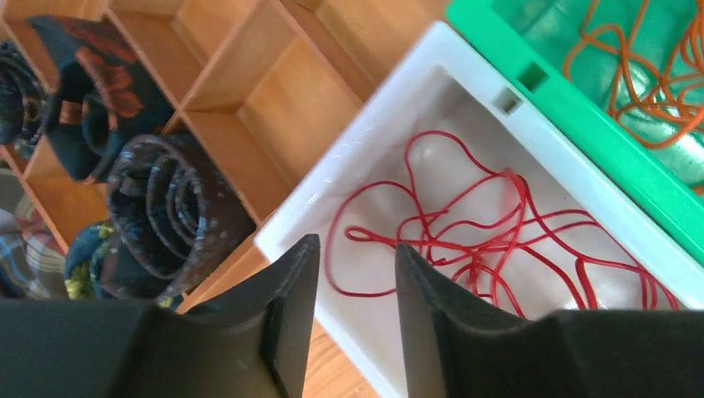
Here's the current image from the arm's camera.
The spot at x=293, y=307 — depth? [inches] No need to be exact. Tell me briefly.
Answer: Approximately 4 in.
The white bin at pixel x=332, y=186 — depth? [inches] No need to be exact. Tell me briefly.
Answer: Approximately 6 in.
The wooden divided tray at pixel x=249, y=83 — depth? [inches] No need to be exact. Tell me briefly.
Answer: Approximately 9 in.
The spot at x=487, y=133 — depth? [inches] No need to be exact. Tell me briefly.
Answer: Approximately 7 in.
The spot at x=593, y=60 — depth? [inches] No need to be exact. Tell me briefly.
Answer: Approximately 6 in.
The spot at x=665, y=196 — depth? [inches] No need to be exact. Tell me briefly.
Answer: Approximately 4 in.
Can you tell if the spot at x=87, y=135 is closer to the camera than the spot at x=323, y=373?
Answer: Yes
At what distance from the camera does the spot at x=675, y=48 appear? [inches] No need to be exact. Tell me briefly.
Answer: Depth: 6 in.
